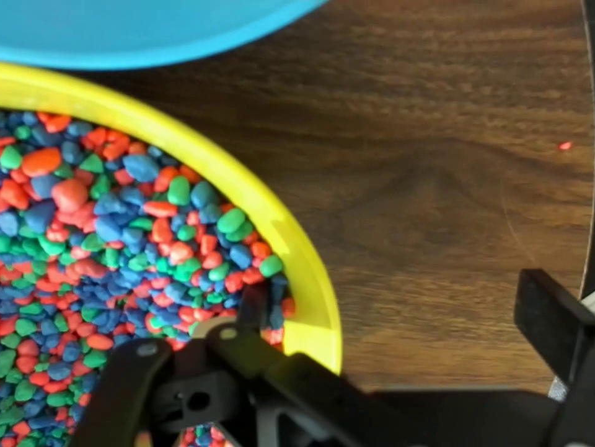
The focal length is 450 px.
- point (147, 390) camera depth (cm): 9.5
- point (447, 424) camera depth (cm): 8.5
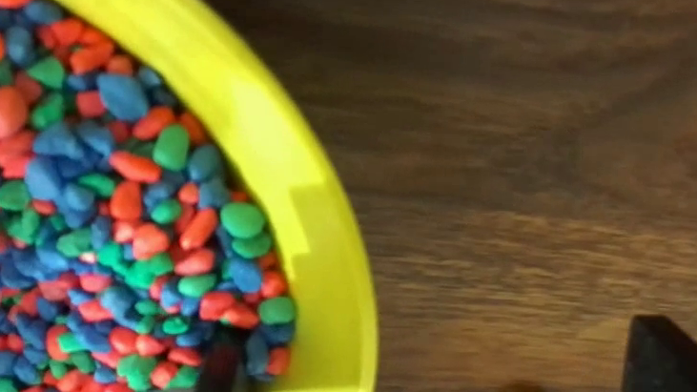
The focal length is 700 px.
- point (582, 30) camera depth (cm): 18.5
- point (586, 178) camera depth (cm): 20.5
